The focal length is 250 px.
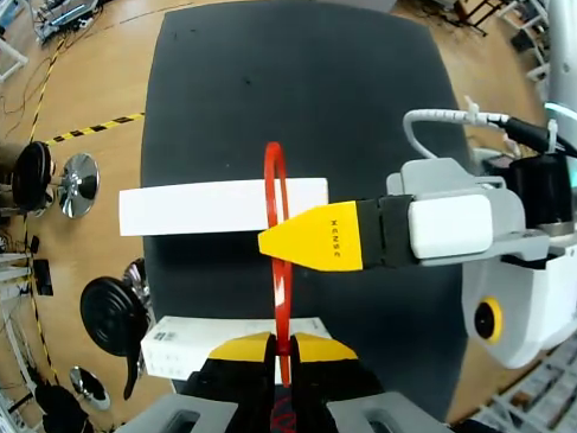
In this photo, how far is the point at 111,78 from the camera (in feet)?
3.657

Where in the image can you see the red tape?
[279, 277]

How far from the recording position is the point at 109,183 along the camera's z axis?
1115 mm

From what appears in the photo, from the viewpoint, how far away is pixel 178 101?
1.306ft

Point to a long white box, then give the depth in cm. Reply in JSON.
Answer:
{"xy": [199, 205], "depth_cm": 29.4}

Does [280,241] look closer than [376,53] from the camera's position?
Yes

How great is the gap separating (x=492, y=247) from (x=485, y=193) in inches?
0.78

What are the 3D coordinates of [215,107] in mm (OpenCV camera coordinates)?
(-130, -196, 406)

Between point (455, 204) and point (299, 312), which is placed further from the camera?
point (299, 312)

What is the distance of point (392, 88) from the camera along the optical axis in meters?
0.447

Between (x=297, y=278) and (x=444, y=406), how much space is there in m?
0.599

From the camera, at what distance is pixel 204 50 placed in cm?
40.6

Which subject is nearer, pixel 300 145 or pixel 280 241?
pixel 280 241

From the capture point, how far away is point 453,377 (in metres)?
0.448

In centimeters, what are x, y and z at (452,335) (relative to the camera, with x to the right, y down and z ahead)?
(38.4, 27.2, 44.7)

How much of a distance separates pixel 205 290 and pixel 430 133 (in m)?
0.539

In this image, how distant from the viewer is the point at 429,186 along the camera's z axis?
9.1cm

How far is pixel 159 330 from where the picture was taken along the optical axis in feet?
1.055

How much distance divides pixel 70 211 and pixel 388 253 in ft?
5.336
